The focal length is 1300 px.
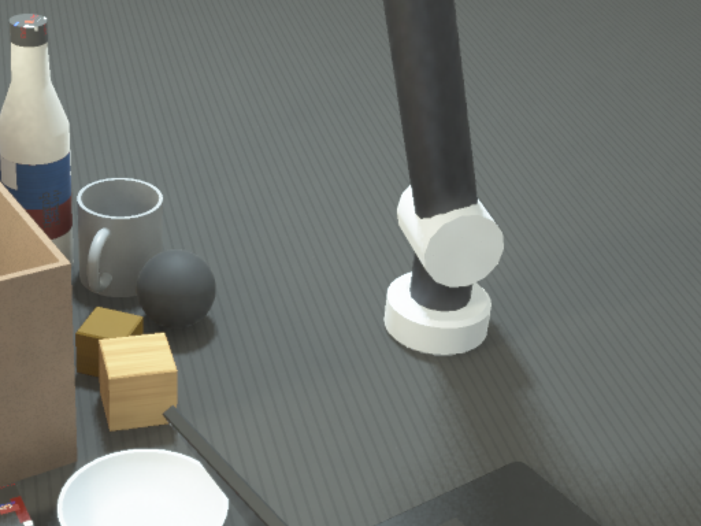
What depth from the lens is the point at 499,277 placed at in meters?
1.222

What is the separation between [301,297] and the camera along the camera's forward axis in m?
1.163

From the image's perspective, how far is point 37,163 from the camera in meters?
1.092

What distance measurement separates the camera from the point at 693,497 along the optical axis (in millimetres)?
974

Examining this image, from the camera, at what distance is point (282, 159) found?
139.2cm

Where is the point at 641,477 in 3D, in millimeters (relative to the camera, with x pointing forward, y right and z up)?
(989, 221, -163)

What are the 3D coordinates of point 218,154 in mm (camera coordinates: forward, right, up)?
(1390, -141, 116)

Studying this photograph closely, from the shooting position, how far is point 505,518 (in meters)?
0.919

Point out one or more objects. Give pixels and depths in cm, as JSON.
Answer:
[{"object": "mug", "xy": [118, 237], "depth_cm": 110.7}, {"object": "bowl", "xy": [141, 507], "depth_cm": 90.8}, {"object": "block", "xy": [137, 380], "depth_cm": 96.3}, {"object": "bottle", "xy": [36, 136], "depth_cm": 108.0}]

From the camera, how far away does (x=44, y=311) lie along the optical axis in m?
0.869

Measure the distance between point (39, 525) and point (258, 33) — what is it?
93.9 centimetres

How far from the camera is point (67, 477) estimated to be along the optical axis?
3.065ft
